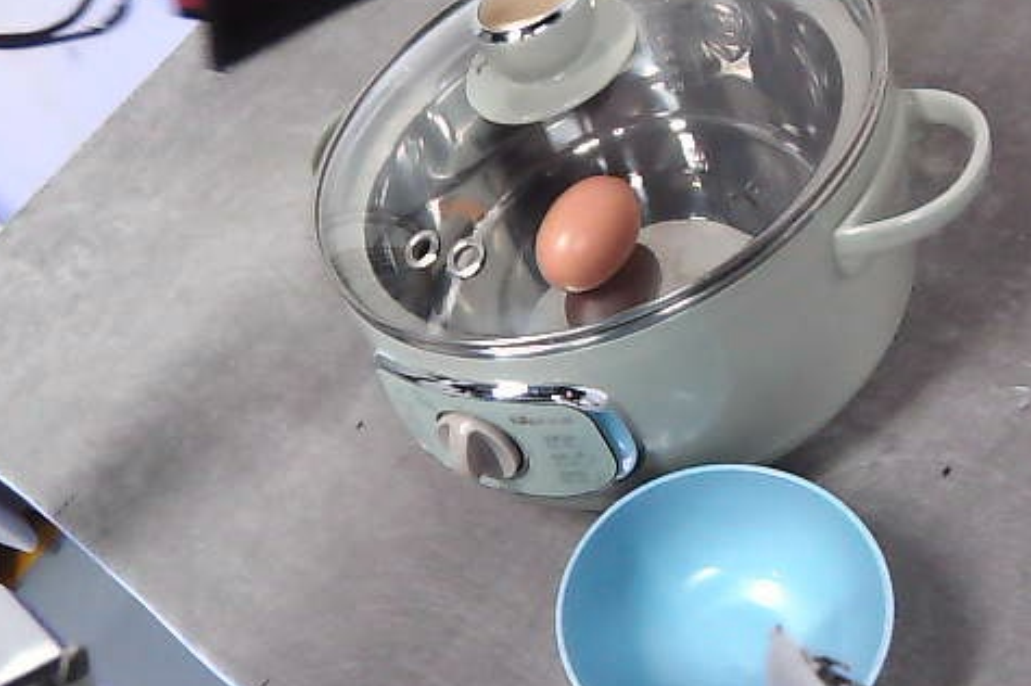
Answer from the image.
Does the left side of the frame lie nearer to the lid than the right side does?
[1] yes
[2] no
[2]
Someone facing the camera is told to glance toward the lid. With 12 o'clock straight ahead, should they glance nearer 9 o'clock or 3 o'clock?
[1] 9 o'clock
[2] 3 o'clock
[1]
A caption banner slides in from one edge of the photo. From which edge, top or bottom, must it come to cover the lid before the brown egg @ (587, 237)?
[1] bottom
[2] top
[2]
